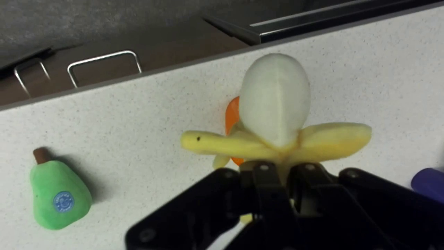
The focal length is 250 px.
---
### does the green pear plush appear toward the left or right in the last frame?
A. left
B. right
A. left

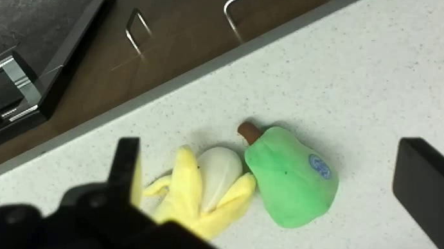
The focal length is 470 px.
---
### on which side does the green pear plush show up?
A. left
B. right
B. right

